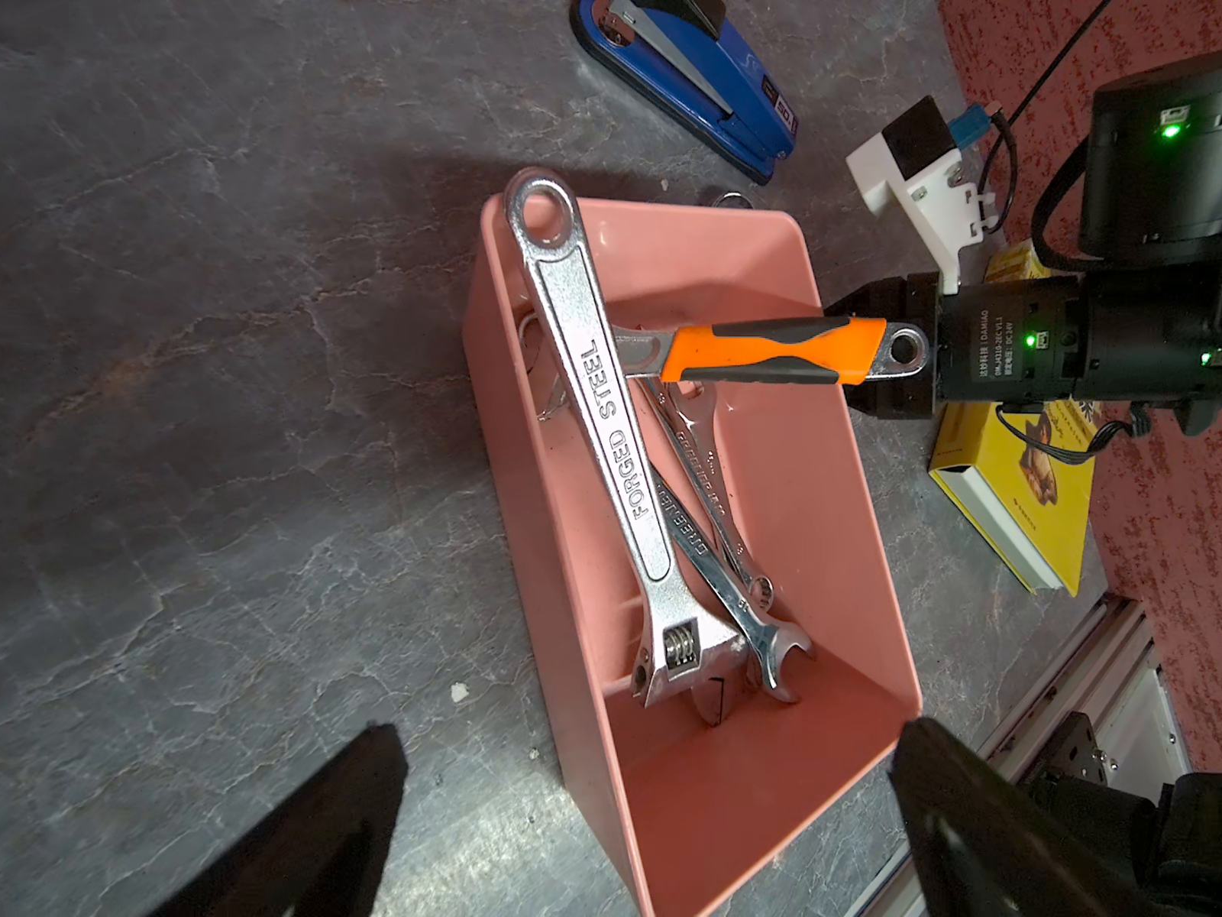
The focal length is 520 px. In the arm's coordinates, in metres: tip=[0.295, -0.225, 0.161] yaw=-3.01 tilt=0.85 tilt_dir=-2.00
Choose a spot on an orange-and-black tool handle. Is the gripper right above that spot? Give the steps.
Orange-and-black tool handle: pixel (820, 351)
Going straight down, the gripper lands at: (469, 650)
Gap right in the picture ≈ 0.124 m
Gap up in the picture ≈ 0.121 m
Picture right, in the arm's axes = (cos(yaw), sin(yaw)) = (cos(-3.01), sin(-3.01)) = (-0.991, -0.131)
Picture up, in the arm's axes = (-sin(yaw), cos(yaw)) = (0.131, -0.991)
Move = gap right * picture right + gap up * picture up = 0.124 * (-0.991, -0.131) + 0.121 * (0.131, -0.991) = (-0.107, -0.136) m
Target = tip + move = (0.295, -0.225) + (-0.107, -0.136) = (0.188, -0.361) m
Distance to move = sqrt((-0.107)^2 + (-0.136)^2) = 0.173 m
Lined up (within 0.02 m)? 0.173 >= 0.02, so no
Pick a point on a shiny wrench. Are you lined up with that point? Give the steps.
Shiny wrench: pixel (693, 647)
Going straight down, the gripper lands at: (469, 650)
Gap right in the picture ≈ 0.098 m
Gap up in the picture ≈ -0.003 m
Picture right, in the arm's axes = (cos(yaw), sin(yaw)) = (cos(-3.01), sin(-3.01)) = (-0.991, -0.131)
Picture up, in the arm's axes = (-sin(yaw), cos(yaw)) = (0.131, -0.991)
Move = gap right * picture right + gap up * picture up = 0.098 * (-0.991, -0.131) + (-0.003) * (0.131, -0.991) = (-0.098, -0.010) m
Target = tip + move = (0.295, -0.225) + (-0.098, -0.010) = (0.197, -0.235) m
Distance to move = sqrt((-0.098)^2 + (-0.010)^2) = 0.099 m
Lined up (within 0.02 m)? 0.099 >= 0.02, so no
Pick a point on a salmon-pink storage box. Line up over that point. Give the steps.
Salmon-pink storage box: pixel (693, 797)
Going straight down, the gripper lands at: (469, 650)
Gap right in the picture ≈ 0.086 m
Gap up in the picture ≈ -0.057 m
Picture right, in the arm's axes = (cos(yaw), sin(yaw)) = (cos(-3.01), sin(-3.01)) = (-0.991, -0.131)
Picture up, in the arm's axes = (-sin(yaw), cos(yaw)) = (0.131, -0.991)
Move = gap right * picture right + gap up * picture up = 0.086 * (-0.991, -0.131) + (-0.057) * (0.131, -0.991) = (-0.093, 0.045) m
Target = tip + move = (0.295, -0.225) + (-0.093, 0.045) = (0.202, -0.180) m
Distance to move = sqrt((-0.093)^2 + 0.045^2) = 0.103 m
Lined up to begin with (within 0.02 m)? 0.103 >= 0.02, so no
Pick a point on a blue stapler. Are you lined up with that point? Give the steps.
Blue stapler: pixel (673, 46)
Going straight down, the gripper lands at: (469, 650)
Gap right in the picture ≈ 0.087 m
Gap up in the picture ≈ 0.314 m
Picture right, in the arm's axes = (cos(yaw), sin(yaw)) = (cos(-3.01), sin(-3.01)) = (-0.991, -0.131)
Picture up, in the arm's axes = (-sin(yaw), cos(yaw)) = (0.131, -0.991)
Move = gap right * picture right + gap up * picture up = 0.087 * (-0.991, -0.131) + 0.314 * (0.131, -0.991) = (-0.045, -0.323) m
Target = tip + move = (0.295, -0.225) + (-0.045, -0.323) = (0.250, -0.548) m
Distance to move = sqrt((-0.045)^2 + (-0.323)^2) = 0.326 m
Lined up (within 0.02 m)? 0.326 >= 0.02, so no
